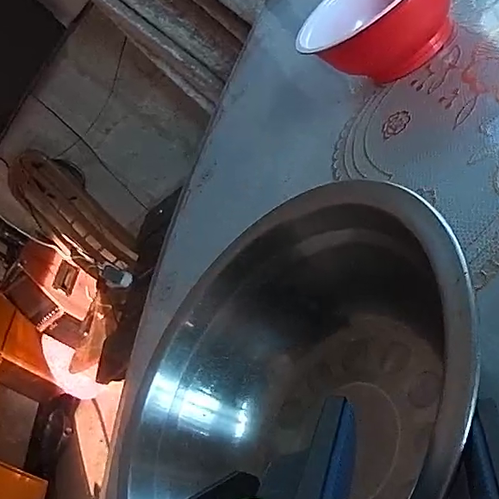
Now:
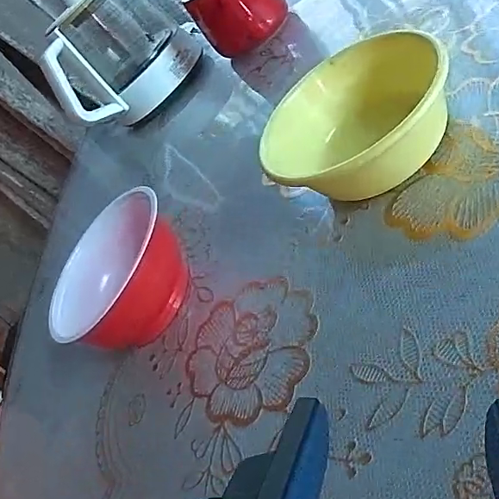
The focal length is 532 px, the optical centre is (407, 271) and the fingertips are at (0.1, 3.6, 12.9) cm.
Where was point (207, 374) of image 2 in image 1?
[491, 75]
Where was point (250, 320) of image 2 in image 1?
out of view
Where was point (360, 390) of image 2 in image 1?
out of view
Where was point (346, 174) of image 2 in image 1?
out of view
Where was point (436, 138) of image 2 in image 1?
out of view
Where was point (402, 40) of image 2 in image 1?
out of view
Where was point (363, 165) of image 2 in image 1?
out of view
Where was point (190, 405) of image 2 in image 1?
[473, 100]
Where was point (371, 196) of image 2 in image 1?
out of view
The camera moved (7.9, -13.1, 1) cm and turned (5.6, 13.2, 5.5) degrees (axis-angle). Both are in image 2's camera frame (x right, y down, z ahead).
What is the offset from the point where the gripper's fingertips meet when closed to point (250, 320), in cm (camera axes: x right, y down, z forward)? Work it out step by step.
In image 1: out of view, so can't triangulate
Estimated depth ~ 26.7 cm
Right of the camera ~ -8.2 cm
Down from the camera ~ 2.5 cm
From the fingertips = (right, down, depth) - fingertips = (-8.2, 2.5, 26.7) - (0.1, 3.6, 12.9) = (-8.3, -1.1, 13.8) cm
Would the fingertips close on that exact spot? no
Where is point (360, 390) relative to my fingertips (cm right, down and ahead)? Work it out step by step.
In image 1: out of view, so can't triangulate
Estimated depth ~ 21.3 cm
Right of the camera = (x - centre x) * depth / focal length = (360 - 407) * 21.3 / 532 = -1.9 cm
Down from the camera = (y - centre y) * depth / focal length = (390 - 271) * 21.3 / 532 = 4.8 cm
From the fingertips = (right, down, depth) - fingertips = (-1.9, 4.8, 21.3) - (0.1, 3.6, 12.9) = (-2.0, 1.2, 8.4) cm
Would the fingertips close on that exact spot? no
